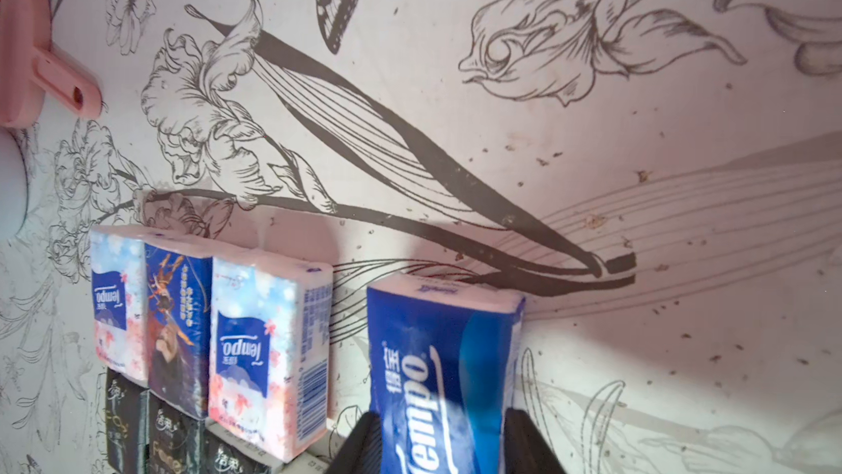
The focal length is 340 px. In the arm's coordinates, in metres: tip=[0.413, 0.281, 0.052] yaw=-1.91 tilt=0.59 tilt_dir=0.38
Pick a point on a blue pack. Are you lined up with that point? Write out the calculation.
Blue pack: at (442, 327)
Going straight down, the gripper lands at: (453, 419)
Gap right in the picture ≈ -0.004 m
Gap up in the picture ≈ 0.025 m
Picture right, in the arm's axes = (cos(yaw), sin(yaw)) = (cos(-1.91), sin(-1.91)) = (-0.333, -0.943)
Picture up, in the arm's axes = (-sin(yaw), cos(yaw)) = (0.943, -0.333)
Move = gap right × picture right + gap up × picture up = -0.004 × (-0.333, -0.943) + 0.025 × (0.943, -0.333) = (0.025, -0.005) m
Goal = tip + move = (0.413, 0.281) + (0.025, -0.005) = (0.438, 0.276) m
Length of the move = √(0.025² + (-0.005)²) = 0.025 m
Lined up (within 0.02 m)? 0.025 ≥ 0.02, so no
